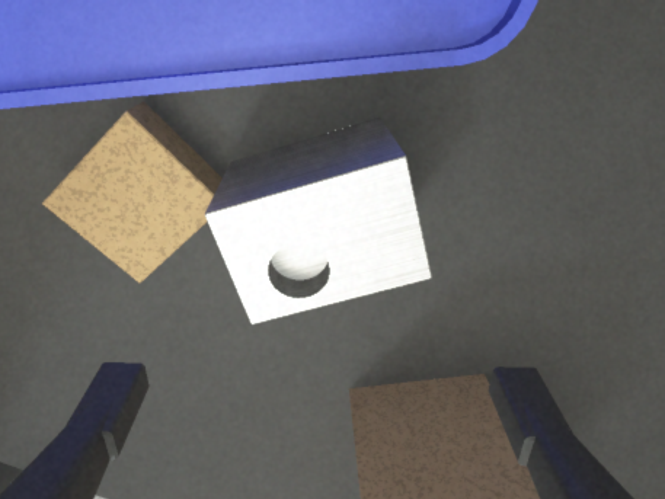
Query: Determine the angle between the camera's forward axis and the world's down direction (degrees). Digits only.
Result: 26
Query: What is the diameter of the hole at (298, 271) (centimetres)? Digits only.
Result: 2.6
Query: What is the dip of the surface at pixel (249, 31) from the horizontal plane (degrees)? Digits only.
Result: 0
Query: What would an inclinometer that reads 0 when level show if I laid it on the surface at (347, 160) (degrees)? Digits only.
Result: 90
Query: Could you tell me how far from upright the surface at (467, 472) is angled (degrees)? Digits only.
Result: 0
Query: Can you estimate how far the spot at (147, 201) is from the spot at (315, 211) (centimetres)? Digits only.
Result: 9.4
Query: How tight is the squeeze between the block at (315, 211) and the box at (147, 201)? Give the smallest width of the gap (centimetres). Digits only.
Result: 0.4
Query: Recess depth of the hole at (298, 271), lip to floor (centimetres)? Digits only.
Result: 1.6
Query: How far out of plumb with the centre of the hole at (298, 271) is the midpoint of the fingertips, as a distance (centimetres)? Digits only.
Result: 2.0
